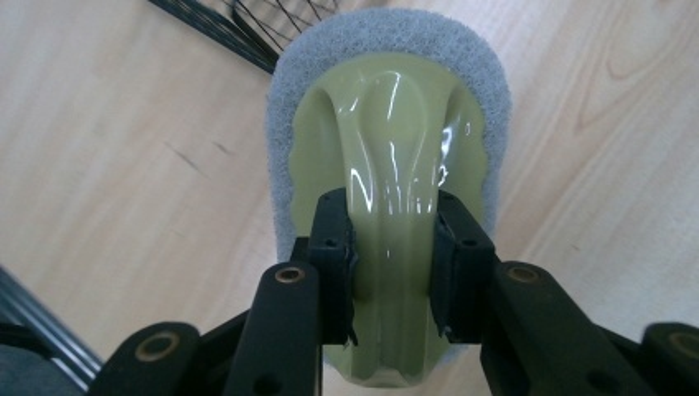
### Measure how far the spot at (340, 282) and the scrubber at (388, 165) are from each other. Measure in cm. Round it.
Going straight from the spot at (340, 282) to the scrubber at (388, 165) covers 3 cm.

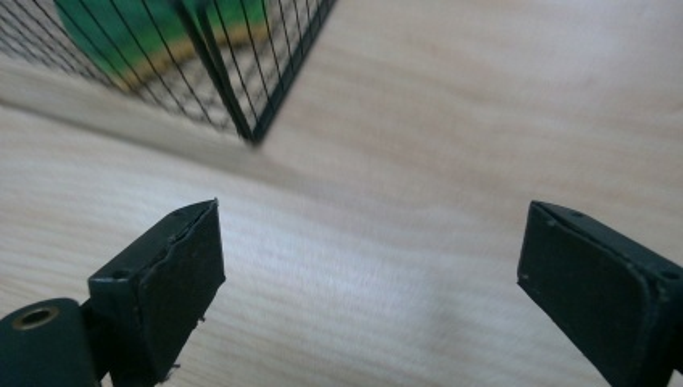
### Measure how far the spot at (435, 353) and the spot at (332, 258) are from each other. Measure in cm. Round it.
Going straight from the spot at (435, 353) to the spot at (332, 258) covers 5 cm.

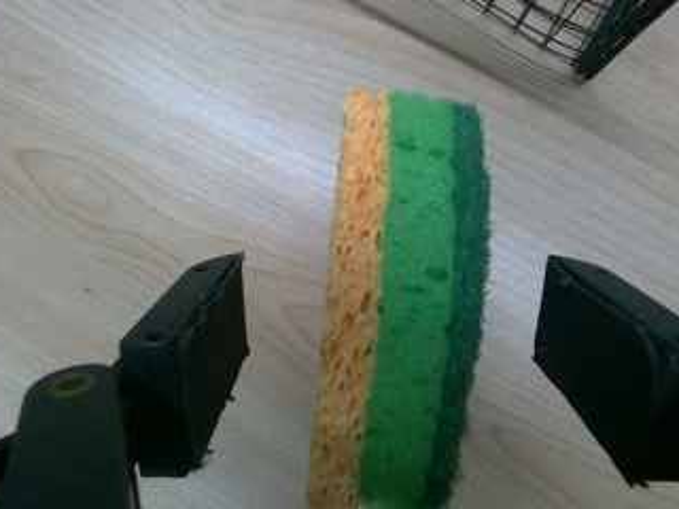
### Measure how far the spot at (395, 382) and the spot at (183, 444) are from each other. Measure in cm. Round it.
Going straight from the spot at (395, 382) to the spot at (183, 444) covers 3 cm.

